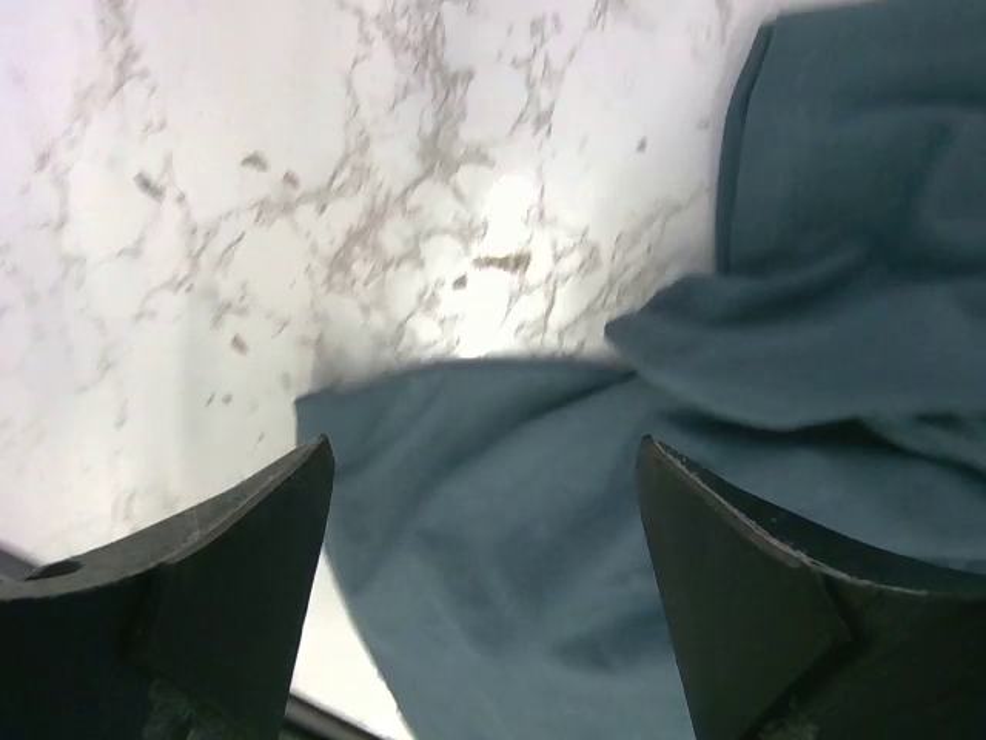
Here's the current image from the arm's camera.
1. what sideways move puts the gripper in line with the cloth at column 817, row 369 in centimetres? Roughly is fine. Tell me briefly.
11 cm right, roughly.
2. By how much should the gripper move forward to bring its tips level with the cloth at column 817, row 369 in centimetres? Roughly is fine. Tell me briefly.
Roughly 4 cm.
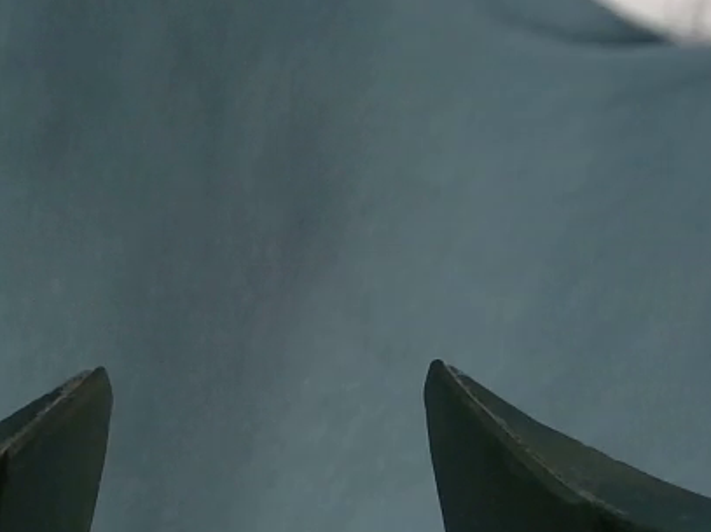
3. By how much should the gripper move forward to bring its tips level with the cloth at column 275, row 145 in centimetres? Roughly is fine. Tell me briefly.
Roughly 14 cm.
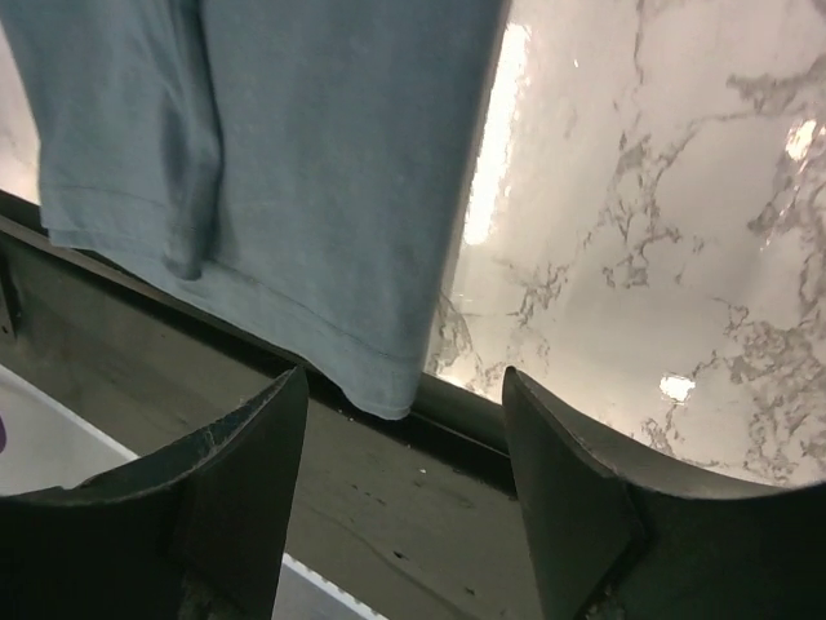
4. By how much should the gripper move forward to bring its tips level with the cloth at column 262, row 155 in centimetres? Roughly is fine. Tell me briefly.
Roughly 9 cm.
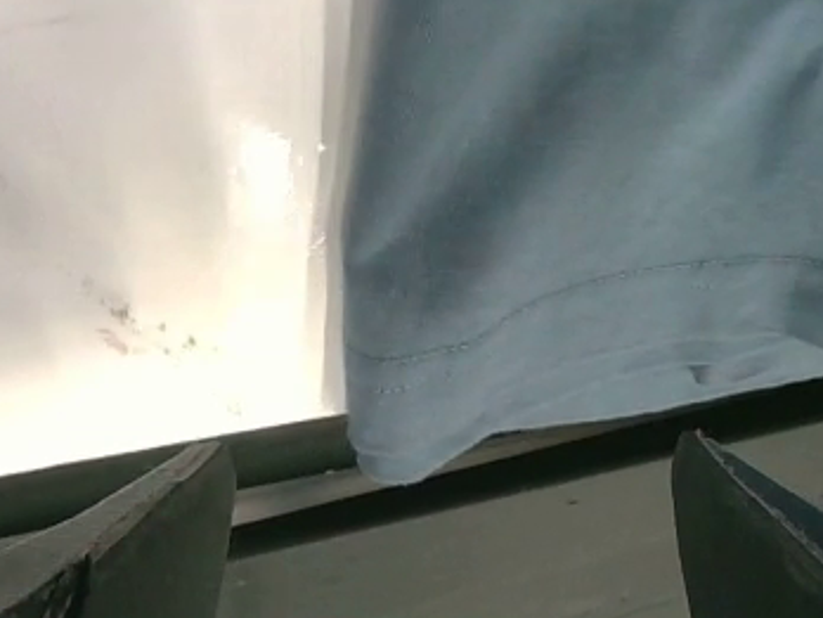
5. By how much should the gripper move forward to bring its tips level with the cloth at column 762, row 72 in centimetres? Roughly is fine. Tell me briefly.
Roughly 9 cm.
